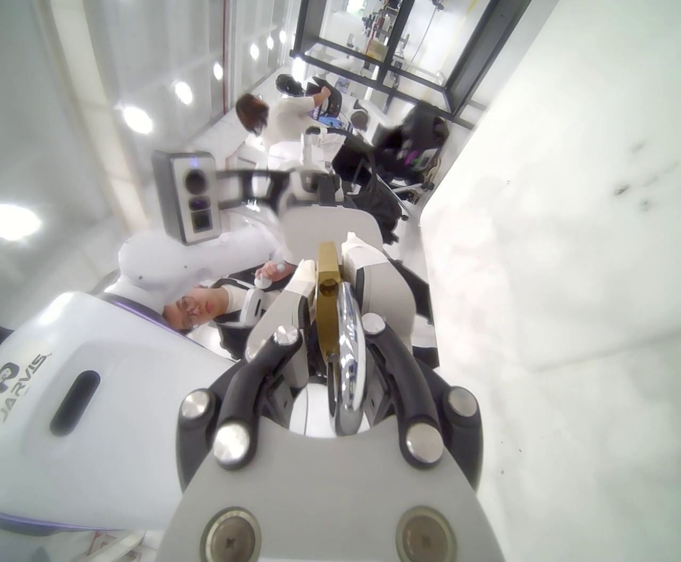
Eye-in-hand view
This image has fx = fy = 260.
Question: What's the z-distance of the surface at (564,280) from the camera? Use centimeters. Format: JSON
Answer: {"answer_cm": 20.1}

Question: How far away does the surface at (89,89) sit from the point where this was shot? Use centimeters. Format: JSON
Answer: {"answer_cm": 222.6}

Question: Which one's nearer, the surface at (525,445) or the surface at (169,431)? Format: JSON
Answer: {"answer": "surface at (525,445)"}

